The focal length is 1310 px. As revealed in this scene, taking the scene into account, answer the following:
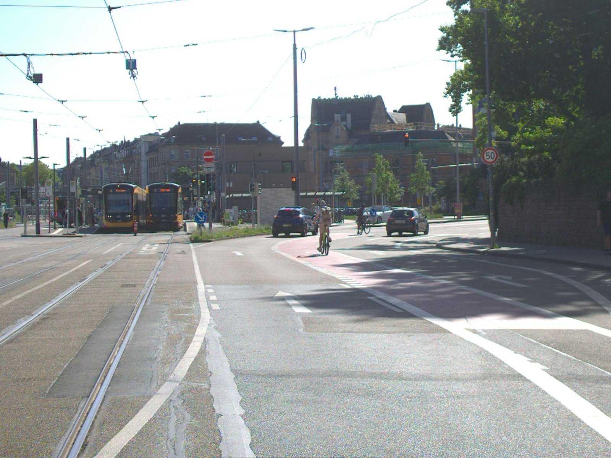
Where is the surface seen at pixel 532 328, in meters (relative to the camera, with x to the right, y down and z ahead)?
(2.90, 1.27, 16.72)

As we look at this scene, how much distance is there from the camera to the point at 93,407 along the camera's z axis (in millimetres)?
10053

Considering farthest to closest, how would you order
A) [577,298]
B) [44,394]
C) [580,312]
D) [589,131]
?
[589,131]
[577,298]
[580,312]
[44,394]

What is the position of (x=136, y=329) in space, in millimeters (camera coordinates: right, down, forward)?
(-2155, 1281, 16667)

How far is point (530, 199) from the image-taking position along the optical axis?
51.9 meters

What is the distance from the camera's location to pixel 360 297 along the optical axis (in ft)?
71.0

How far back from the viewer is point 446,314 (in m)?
18.7

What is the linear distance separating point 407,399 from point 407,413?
859 mm

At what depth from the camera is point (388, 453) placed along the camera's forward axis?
8.20 m

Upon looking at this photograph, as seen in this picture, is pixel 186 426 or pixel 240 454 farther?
pixel 186 426

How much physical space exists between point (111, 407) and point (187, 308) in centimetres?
983

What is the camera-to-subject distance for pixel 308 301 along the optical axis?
68.0 ft

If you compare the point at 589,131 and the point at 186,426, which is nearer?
the point at 186,426

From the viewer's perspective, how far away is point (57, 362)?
12981 millimetres

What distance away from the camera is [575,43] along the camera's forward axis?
167ft

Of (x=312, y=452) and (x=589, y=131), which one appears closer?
(x=312, y=452)

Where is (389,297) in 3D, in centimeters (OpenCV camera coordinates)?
(141, 113, 2195)

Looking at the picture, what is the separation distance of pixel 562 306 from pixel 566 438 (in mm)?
11162

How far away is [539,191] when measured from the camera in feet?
166

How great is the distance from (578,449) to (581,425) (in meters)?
0.98

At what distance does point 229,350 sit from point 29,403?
3.84 meters

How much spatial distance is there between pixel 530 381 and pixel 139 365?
12.2 ft

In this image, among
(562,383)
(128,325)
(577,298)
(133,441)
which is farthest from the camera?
(577,298)
